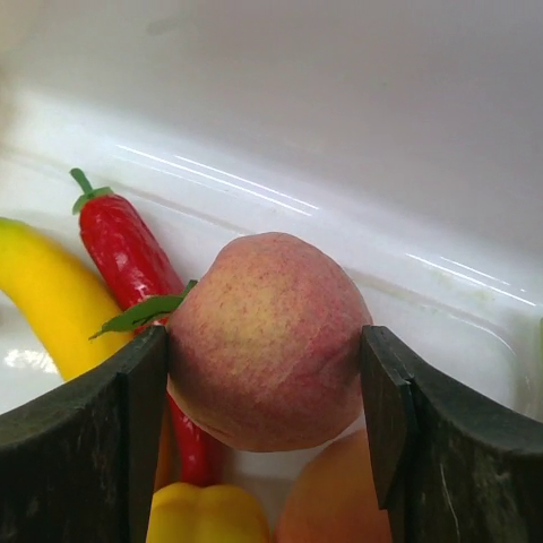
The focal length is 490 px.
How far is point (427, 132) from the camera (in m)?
0.167
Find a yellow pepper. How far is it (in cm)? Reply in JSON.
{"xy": [215, 514], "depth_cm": 15.5}
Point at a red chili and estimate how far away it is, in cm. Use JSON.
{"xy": [129, 257], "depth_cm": 19.8}
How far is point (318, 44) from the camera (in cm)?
15.0
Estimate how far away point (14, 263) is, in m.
0.199
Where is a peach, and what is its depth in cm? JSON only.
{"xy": [272, 316], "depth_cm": 13.2}
